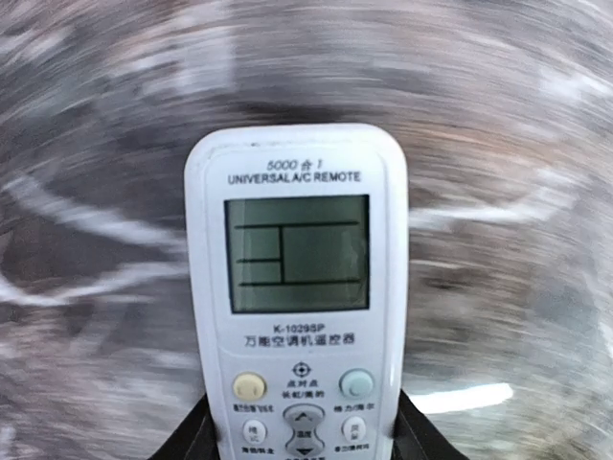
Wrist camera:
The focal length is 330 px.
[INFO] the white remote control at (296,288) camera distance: 68 millimetres
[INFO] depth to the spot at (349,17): 99 millimetres
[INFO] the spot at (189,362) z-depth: 103 millimetres
